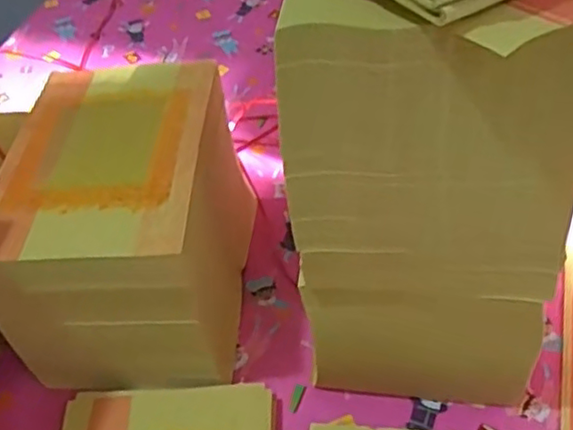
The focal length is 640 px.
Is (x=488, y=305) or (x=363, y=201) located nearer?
(x=363, y=201)

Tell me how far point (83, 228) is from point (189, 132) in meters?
0.118

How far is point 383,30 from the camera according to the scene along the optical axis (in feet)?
1.011

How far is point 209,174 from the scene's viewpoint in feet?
1.738

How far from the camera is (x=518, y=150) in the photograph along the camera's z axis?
0.335 m

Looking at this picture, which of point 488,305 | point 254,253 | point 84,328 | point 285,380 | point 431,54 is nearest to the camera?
point 431,54

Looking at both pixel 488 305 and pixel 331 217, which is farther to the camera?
pixel 488 305

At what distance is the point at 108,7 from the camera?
0.967 m

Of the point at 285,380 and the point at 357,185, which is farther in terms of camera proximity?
the point at 285,380

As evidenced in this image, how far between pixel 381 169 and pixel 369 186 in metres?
0.014

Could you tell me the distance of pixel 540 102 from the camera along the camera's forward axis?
315 mm

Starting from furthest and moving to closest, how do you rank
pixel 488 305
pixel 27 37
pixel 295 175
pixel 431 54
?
pixel 27 37
pixel 488 305
pixel 295 175
pixel 431 54

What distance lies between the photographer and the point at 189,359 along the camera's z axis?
0.512 metres

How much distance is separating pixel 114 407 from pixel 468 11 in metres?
0.400

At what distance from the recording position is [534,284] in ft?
1.327

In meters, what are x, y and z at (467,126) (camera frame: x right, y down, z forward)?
(0.094, -0.046, 0.334)

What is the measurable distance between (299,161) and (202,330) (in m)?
0.201

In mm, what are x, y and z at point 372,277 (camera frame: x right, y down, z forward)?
(57, 41, 426)

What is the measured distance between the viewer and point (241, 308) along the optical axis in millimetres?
594

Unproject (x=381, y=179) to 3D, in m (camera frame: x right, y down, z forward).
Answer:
(0.054, -0.020, 0.363)

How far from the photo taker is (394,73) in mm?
320

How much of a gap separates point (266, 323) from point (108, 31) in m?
0.551

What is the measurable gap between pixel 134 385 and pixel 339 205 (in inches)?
10.24
